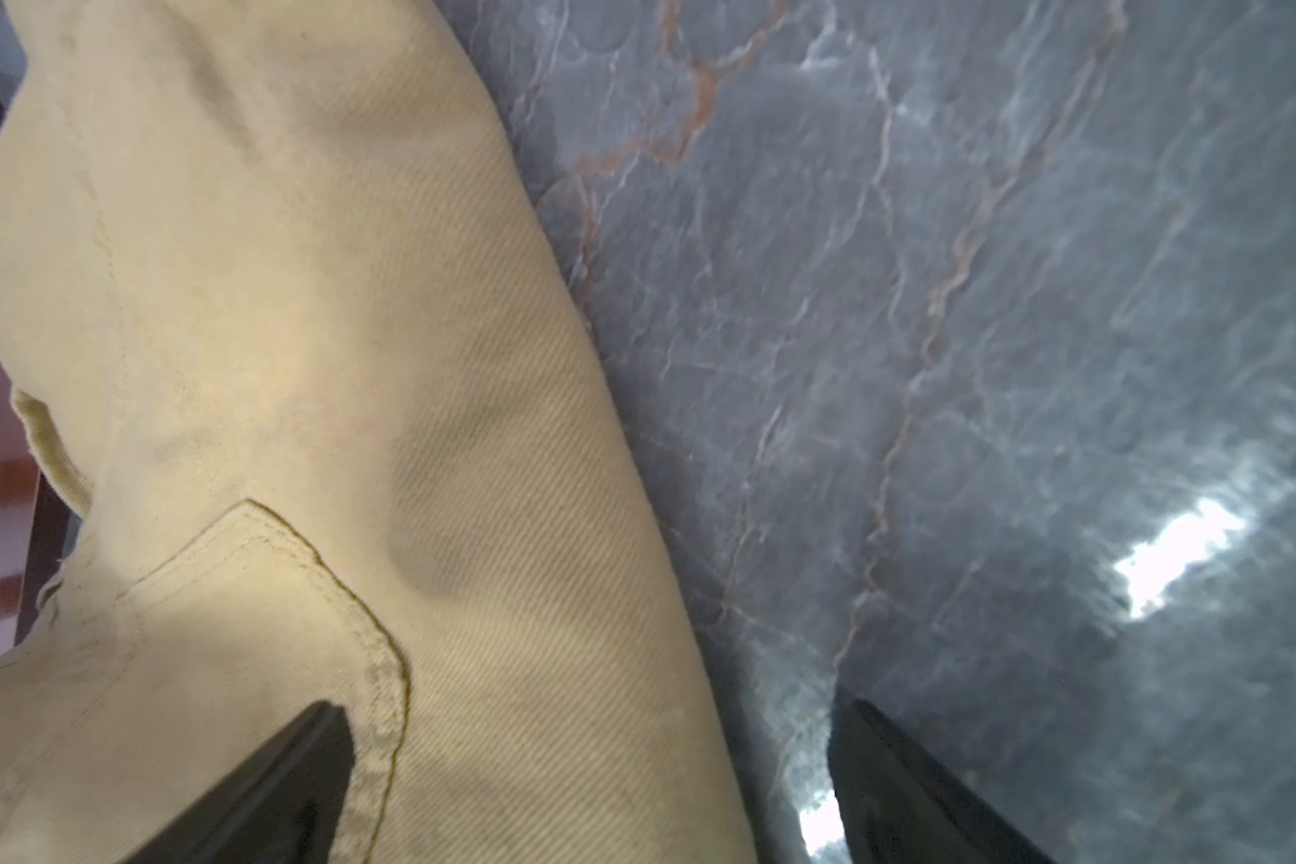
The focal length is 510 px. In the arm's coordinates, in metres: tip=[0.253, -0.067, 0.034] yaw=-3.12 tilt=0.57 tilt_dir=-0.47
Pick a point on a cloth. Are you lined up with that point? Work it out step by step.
Cloth: at (319, 413)
Spot straight below the gripper: (604, 746)
Error right in the image ≈ -0.075 m
Error up in the image ≈ 0.053 m
Image right, in the arm's axes = (cos(yaw), sin(yaw)) = (cos(-3.12), sin(-3.12)) = (-1.000, -0.022)
Image up, in the arm's axes = (-sin(yaw), cos(yaw)) = (0.022, -1.000)
Move = error right · image right + error up · image up = -0.075 · (-1.000, -0.022) + 0.053 · (0.022, -1.000) = (0.076, -0.051) m
Target = tip + move = (0.253, -0.067) + (0.076, -0.051) = (0.329, -0.118) m
Distance to move = √(0.076² + (-0.051)²) = 0.092 m
Lined up (within 0.02 m)? 0.092 ≥ 0.02, so no
